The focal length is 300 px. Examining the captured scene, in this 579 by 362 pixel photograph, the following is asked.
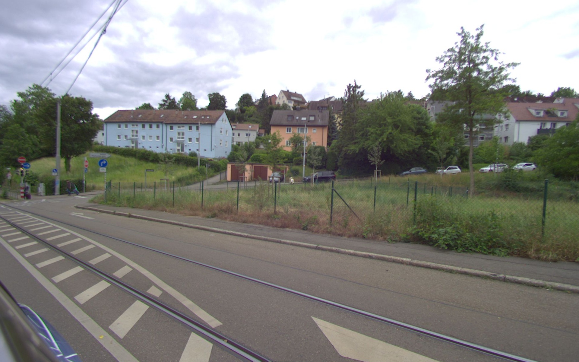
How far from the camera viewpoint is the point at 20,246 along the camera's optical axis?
7.37 m

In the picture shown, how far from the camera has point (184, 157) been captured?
56.9 m

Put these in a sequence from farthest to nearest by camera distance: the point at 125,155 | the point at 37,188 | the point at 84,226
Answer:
the point at 125,155 → the point at 37,188 → the point at 84,226

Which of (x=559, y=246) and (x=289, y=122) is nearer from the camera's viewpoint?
(x=559, y=246)

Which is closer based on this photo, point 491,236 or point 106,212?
point 491,236

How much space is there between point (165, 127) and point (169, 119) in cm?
230

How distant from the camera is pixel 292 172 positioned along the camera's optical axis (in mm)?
45870

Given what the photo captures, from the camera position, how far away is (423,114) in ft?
154

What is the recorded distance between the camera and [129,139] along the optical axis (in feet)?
244

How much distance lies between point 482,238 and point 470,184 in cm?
3243

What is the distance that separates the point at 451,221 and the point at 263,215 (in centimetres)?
649

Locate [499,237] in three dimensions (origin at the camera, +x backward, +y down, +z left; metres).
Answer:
(-6.51, 1.22, -4.63)

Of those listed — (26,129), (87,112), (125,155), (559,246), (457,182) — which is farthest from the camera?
(26,129)

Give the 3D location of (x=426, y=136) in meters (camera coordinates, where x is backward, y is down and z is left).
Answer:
(-47.86, -6.68, -22.46)

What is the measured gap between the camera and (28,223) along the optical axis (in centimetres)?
1175

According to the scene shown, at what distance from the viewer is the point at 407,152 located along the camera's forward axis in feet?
147

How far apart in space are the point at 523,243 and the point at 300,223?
573 centimetres

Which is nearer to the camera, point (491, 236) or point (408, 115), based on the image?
point (491, 236)

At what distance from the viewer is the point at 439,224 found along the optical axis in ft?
24.6

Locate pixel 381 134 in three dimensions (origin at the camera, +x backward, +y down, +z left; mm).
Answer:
(-41277, -6013, -13226)

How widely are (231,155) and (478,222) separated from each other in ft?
210

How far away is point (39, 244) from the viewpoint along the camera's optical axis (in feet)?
24.8

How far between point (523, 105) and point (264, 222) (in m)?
83.5
